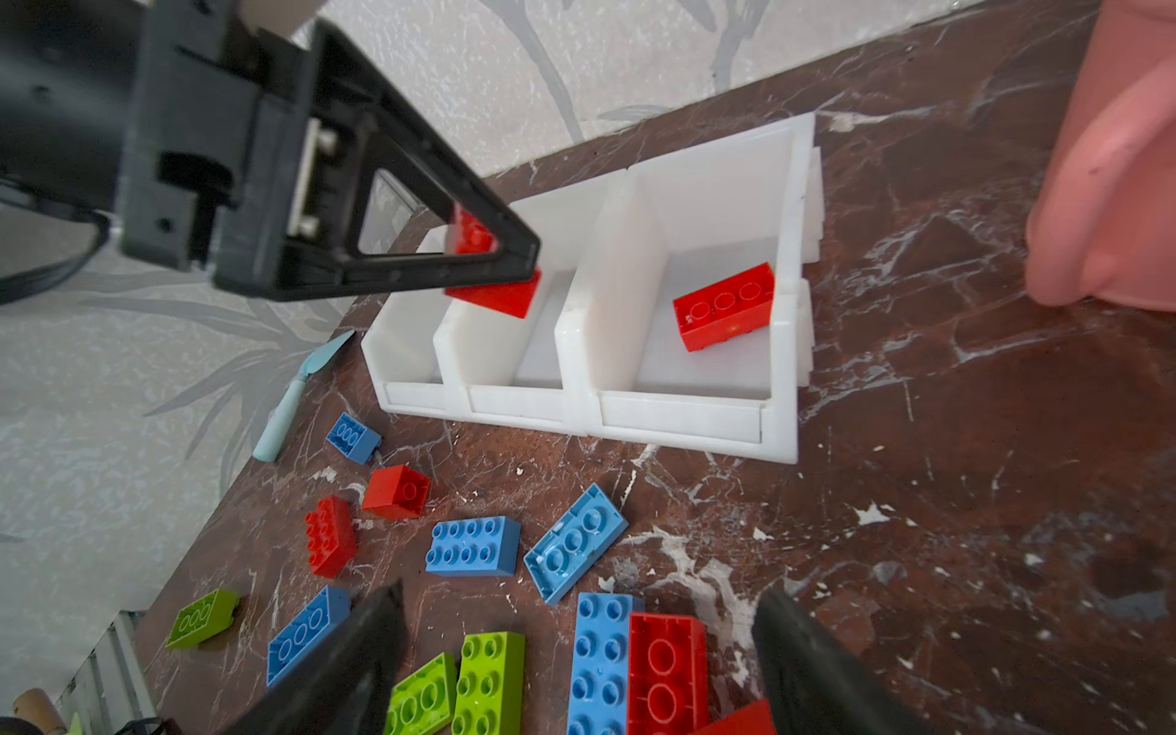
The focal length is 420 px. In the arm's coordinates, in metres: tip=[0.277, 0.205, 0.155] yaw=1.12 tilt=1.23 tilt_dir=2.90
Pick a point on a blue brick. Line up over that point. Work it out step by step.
Blue brick: pixel (590, 527)
Where the gripper would land: (727, 674)
Gap right in the picture ≈ -0.064 m
Gap up in the picture ≈ 0.075 m
Picture right, in the arm's axes = (cos(yaw), sin(yaw)) = (cos(1.12), sin(1.12)) = (0.436, 0.900)
Picture up, in the arm's axes = (-sin(yaw), cos(yaw)) = (-0.900, 0.436)
Move = gap right × picture right + gap up × picture up = -0.064 × (0.436, 0.900) + 0.075 × (-0.900, 0.436) = (-0.095, -0.025) m
New position = tip + move = (0.277, 0.205) + (-0.095, -0.025) = (0.182, 0.180) m
Length of the move = √((-0.095)² + (-0.025)²) = 0.098 m
Already lined up (within 0.02 m)? 0.098 ≥ 0.02, so no
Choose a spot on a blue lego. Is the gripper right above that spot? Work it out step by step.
Blue lego: pixel (328, 608)
Where the gripper would land: (727, 674)
Gap right in the picture ≈ -0.279 m
Gap up in the picture ≈ 0.054 m
Picture right, in the arm's axes = (cos(yaw), sin(yaw)) = (cos(1.12), sin(1.12)) = (0.436, 0.900)
Picture up, in the arm's axes = (-sin(yaw), cos(yaw)) = (-0.900, 0.436)
Move = gap right × picture right + gap up × picture up = -0.279 × (0.436, 0.900) + 0.054 × (-0.900, 0.436) = (-0.170, -0.228) m
New position = tip + move = (0.277, 0.205) + (-0.170, -0.228) = (0.107, -0.023) m
Length of the move = √((-0.170)² + (-0.228)²) = 0.284 m
Lined up (within 0.02 m)? 0.284 ≥ 0.02, so no
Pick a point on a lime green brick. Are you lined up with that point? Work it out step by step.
Lime green brick: pixel (479, 682)
Where the gripper would land: (727, 674)
Gap right in the picture ≈ -0.127 m
Gap up in the picture ≈ 0.003 m
Picture right, in the arm's axes = (cos(yaw), sin(yaw)) = (cos(1.12), sin(1.12)) = (0.436, 0.900)
Picture up, in the arm's axes = (-sin(yaw), cos(yaw)) = (-0.900, 0.436)
Move = gap right × picture right + gap up × picture up = -0.127 × (0.436, 0.900) + 0.003 × (-0.900, 0.436) = (-0.058, -0.113) m
New position = tip + move = (0.277, 0.205) + (-0.058, -0.113) = (0.219, 0.092) m
Length of the move = √((-0.058)² + (-0.113)²) = 0.127 m
Lined up (within 0.02 m)? 0.127 ≥ 0.02, so no
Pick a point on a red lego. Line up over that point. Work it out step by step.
Red lego: pixel (724, 310)
Where the gripper would land: (727, 674)
Gap right in the picture ≈ 0.050 m
Gap up in the picture ≈ 0.175 m
Picture right, in the arm's axes = (cos(yaw), sin(yaw)) = (cos(1.12), sin(1.12)) = (0.436, 0.900)
Picture up, in the arm's axes = (-sin(yaw), cos(yaw)) = (-0.900, 0.436)
Move = gap right × picture right + gap up × picture up = 0.050 × (0.436, 0.900) + 0.175 × (-0.900, 0.436) = (-0.136, 0.121) m
New position = tip + move = (0.277, 0.205) + (-0.136, 0.121) = (0.141, 0.326) m
Length of the move = √((-0.136)² + 0.121²) = 0.182 m
Already lined up (within 0.02 m)? 0.182 ≥ 0.02, so no
